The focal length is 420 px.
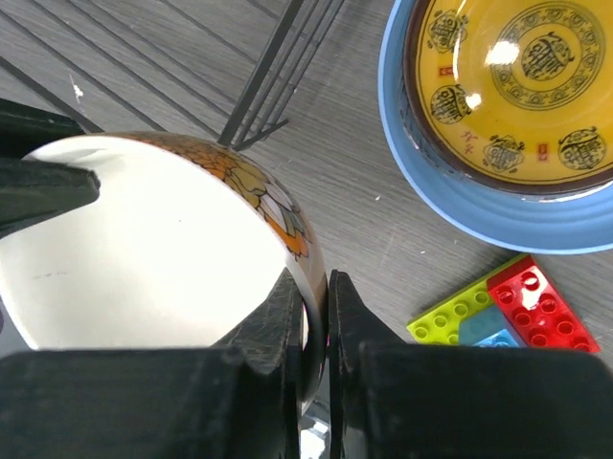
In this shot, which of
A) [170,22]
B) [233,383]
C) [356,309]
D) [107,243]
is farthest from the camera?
[170,22]

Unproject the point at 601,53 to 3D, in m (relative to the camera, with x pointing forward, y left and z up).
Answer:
(0.206, -0.153, 0.091)

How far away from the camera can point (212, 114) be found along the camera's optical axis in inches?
12.48

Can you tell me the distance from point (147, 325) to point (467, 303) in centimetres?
19.7

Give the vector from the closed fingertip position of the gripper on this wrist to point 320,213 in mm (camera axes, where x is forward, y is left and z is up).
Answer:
(158, -7, 29)

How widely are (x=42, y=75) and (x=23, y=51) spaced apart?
2.6 cm

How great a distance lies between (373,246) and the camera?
0.300 m

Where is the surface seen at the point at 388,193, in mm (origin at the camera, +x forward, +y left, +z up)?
(286, -57, 25)

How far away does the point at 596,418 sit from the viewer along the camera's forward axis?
29 mm

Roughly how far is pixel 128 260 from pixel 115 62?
0.232m

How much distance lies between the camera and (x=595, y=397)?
0.100 feet

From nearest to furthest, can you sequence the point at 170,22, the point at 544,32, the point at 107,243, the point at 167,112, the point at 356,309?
the point at 356,309 < the point at 107,243 < the point at 544,32 < the point at 170,22 < the point at 167,112

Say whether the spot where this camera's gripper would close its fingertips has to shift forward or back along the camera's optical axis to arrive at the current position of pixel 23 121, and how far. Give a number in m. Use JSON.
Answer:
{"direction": "back", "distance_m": 0.033}

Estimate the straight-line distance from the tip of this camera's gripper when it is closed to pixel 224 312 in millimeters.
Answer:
48

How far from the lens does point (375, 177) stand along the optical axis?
0.286 metres

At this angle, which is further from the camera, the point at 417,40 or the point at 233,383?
the point at 417,40

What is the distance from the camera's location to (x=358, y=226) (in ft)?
0.983

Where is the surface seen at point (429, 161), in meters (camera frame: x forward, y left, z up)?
(0.249, -0.075, 0.042)

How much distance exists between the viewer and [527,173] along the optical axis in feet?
0.760

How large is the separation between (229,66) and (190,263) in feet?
0.603

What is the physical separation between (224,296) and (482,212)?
163 millimetres

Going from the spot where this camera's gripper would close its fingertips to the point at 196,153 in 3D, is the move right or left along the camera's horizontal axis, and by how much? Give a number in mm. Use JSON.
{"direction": "left", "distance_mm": 34}

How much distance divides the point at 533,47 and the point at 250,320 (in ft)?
0.716

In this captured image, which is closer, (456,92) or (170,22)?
(456,92)

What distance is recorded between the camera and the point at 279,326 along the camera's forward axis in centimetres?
9.0

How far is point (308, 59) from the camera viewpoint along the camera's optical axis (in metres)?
0.279

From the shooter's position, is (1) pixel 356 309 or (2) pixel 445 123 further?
(2) pixel 445 123
